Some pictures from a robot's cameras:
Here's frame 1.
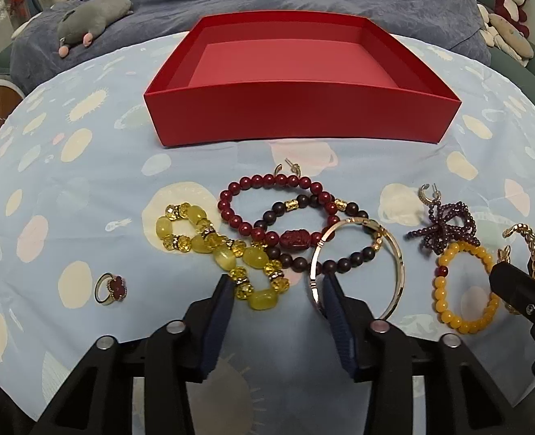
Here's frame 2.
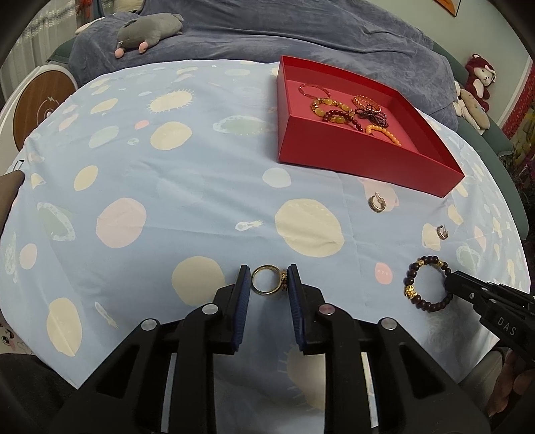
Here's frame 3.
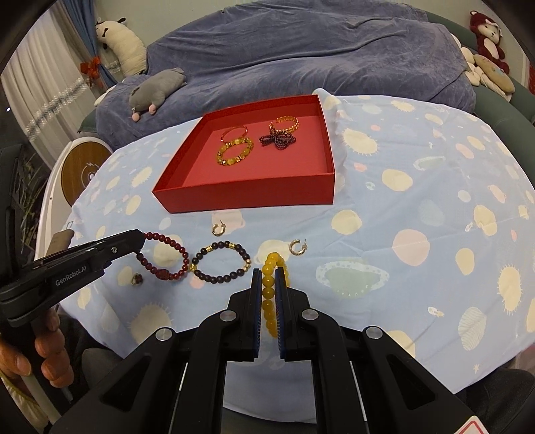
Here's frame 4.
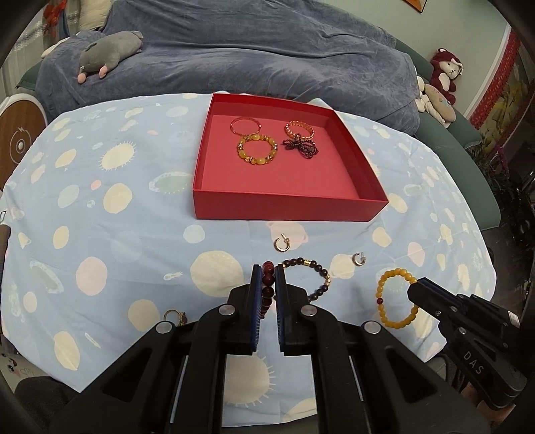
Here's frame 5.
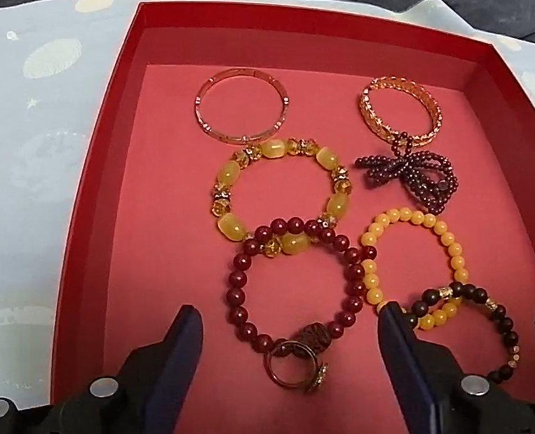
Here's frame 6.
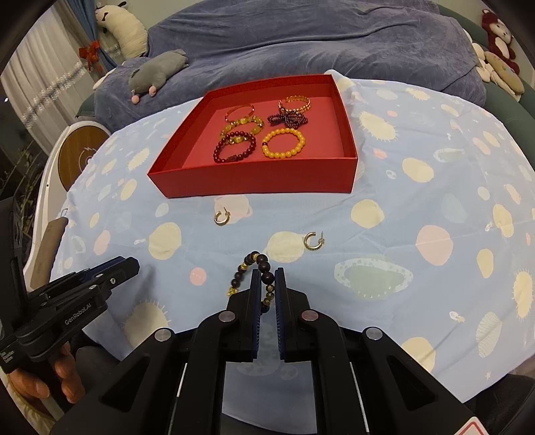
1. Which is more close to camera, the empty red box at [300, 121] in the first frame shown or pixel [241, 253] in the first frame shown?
Pixel [241, 253] in the first frame shown.
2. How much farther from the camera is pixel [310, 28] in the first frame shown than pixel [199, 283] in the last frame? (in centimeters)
9.3 cm.
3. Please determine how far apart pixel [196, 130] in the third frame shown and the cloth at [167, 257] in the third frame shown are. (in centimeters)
About 25.6 cm.
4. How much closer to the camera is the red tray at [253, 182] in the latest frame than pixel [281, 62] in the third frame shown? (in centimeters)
63.1 cm.
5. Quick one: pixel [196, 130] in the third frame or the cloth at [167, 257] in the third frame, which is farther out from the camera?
Pixel [196, 130] in the third frame.
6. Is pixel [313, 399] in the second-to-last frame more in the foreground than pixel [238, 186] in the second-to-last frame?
Yep.
